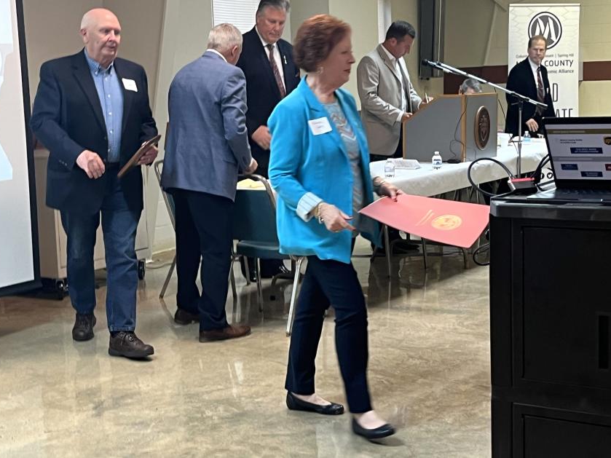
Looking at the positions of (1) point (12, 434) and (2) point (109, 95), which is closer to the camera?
(1) point (12, 434)

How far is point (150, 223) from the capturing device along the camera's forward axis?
21.1ft

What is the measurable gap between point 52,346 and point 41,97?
3.89 feet

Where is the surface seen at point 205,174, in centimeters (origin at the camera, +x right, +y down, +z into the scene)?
(-46, -25, 417)

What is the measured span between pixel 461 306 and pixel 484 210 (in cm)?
239

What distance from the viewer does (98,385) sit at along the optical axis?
3.70 m

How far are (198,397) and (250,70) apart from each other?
7.83ft

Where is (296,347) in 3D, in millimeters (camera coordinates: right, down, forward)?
(-33, 413, 3133)

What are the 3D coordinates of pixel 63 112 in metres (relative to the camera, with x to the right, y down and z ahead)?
(-1.08, -0.52, 4.05)

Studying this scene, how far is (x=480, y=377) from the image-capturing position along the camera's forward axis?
3.64 m

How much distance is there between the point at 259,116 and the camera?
5.31 meters

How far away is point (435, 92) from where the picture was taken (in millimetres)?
10960

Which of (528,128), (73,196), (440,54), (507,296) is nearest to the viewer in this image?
(507,296)

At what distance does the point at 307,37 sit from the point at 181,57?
4254 millimetres

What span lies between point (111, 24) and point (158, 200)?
2633 millimetres

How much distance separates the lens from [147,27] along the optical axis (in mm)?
6118

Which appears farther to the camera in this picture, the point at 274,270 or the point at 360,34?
the point at 360,34

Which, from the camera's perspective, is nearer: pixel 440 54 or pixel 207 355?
pixel 207 355

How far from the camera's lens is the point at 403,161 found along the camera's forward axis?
5.27 meters

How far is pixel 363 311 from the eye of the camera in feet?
9.68

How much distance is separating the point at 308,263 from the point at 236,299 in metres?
2.21

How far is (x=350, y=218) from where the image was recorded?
2.81m

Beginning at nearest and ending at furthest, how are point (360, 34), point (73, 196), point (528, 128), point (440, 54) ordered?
point (73, 196)
point (528, 128)
point (360, 34)
point (440, 54)
